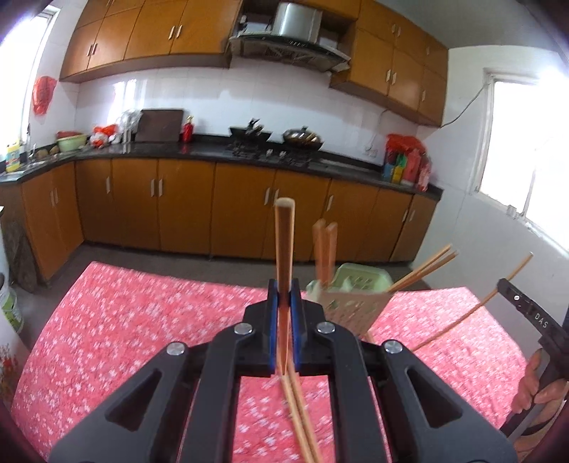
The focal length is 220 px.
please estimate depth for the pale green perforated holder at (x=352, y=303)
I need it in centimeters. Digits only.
29.5
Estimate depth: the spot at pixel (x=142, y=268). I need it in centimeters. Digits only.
124.5
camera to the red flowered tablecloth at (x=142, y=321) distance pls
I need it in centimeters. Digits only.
30.0
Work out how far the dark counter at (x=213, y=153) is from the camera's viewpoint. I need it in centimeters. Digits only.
124.6
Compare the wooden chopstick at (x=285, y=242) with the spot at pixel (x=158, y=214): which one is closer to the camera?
wooden chopstick at (x=285, y=242)
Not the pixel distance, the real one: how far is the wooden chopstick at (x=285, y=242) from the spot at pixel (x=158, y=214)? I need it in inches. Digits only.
56.5
